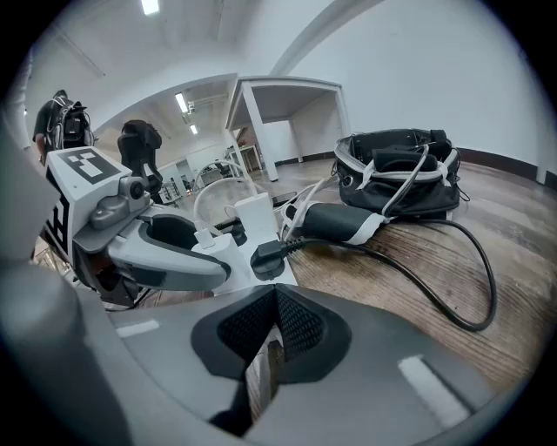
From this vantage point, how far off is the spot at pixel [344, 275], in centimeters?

around 14.0 centimeters

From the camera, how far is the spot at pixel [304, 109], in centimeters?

around 141.6 centimeters

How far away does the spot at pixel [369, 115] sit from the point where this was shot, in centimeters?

around 84.6 centimeters

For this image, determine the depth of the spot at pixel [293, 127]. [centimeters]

around 176.7 centimeters

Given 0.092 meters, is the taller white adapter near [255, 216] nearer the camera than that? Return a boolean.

false

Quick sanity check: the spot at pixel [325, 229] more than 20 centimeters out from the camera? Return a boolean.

false

